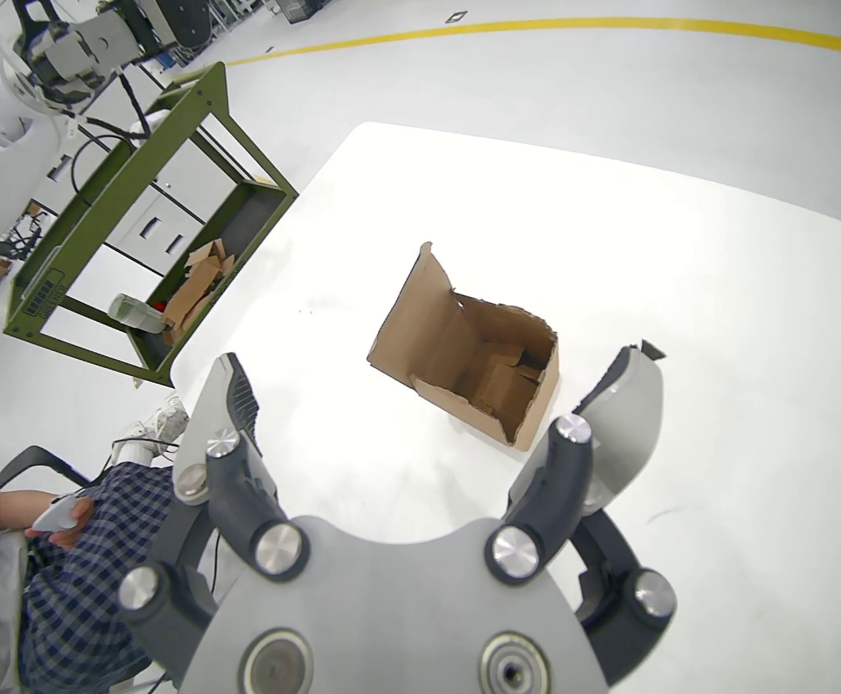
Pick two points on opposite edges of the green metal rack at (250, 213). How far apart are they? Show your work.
Real size ≈ 63.4 cm
Edges: (75, 357), (233, 120)
Size in pixels = √((233 − 75)² + (357 − 120)²) = 285 px
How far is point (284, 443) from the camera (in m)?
0.393
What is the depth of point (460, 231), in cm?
39.3
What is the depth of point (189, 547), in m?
0.074
